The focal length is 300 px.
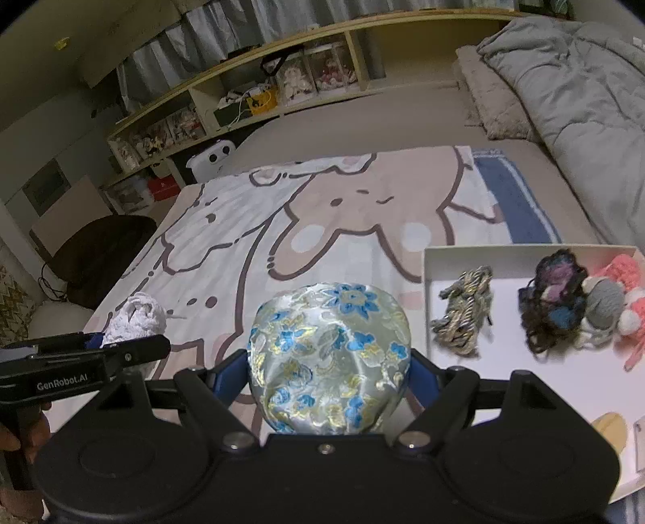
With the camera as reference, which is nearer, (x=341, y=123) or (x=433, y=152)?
(x=433, y=152)

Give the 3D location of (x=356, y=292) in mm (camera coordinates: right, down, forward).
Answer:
(12, 6, 132)

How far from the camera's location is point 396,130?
0.69 meters

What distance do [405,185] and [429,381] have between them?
44.2cm

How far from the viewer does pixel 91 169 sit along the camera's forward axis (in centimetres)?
173.2

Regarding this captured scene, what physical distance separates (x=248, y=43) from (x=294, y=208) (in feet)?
3.97

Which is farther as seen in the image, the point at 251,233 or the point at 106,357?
the point at 251,233

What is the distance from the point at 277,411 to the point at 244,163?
0.82 meters

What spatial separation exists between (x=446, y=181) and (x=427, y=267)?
0.744 feet

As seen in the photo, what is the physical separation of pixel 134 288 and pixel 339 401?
21.25 inches

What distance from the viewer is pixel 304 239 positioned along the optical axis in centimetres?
46.2

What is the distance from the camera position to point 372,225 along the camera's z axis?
43.8 cm

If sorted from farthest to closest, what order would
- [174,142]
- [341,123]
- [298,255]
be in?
[174,142]
[341,123]
[298,255]

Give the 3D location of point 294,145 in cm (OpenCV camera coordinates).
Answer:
(-9.7, -37.5, 77.7)

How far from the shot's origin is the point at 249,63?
109.3 centimetres

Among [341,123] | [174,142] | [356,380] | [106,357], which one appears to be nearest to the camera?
[356,380]

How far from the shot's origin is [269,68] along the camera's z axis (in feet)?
3.11

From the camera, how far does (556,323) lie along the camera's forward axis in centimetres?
21.2

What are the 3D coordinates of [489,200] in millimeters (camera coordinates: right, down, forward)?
(237, -117, 390)

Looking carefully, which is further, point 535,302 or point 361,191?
point 361,191

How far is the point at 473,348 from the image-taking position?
25.4 centimetres

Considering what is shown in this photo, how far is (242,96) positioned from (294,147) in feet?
2.01

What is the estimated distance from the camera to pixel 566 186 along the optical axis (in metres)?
0.41
